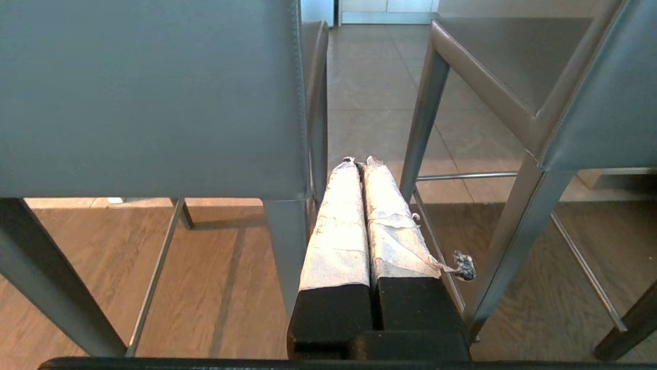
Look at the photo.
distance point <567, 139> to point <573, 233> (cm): 80.4
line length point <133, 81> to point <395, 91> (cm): 147.0
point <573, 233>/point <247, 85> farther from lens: point <573, 233>
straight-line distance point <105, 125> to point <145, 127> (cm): 3.0
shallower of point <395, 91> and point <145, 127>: point <145, 127>
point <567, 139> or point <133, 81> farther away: point <567, 139>
